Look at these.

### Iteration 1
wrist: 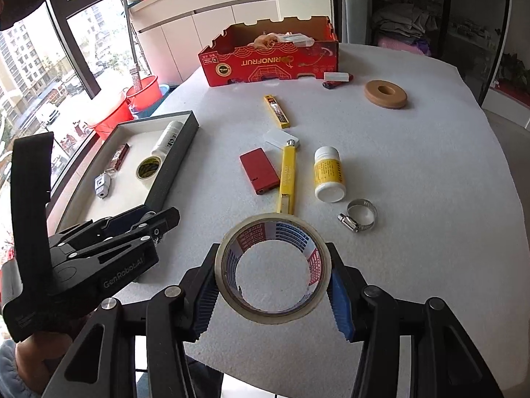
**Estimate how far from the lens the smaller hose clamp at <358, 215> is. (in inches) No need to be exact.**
Approximately 10in.


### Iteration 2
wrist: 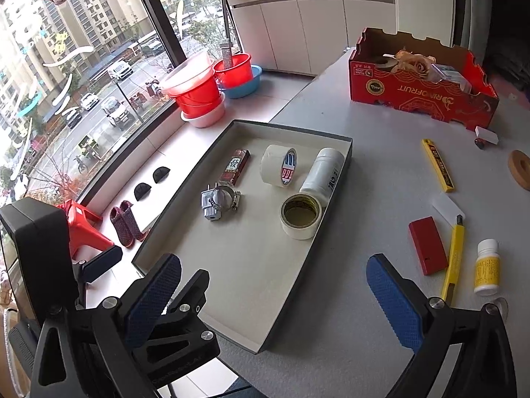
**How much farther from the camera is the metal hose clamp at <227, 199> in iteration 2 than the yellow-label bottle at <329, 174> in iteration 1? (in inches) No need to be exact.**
3in.

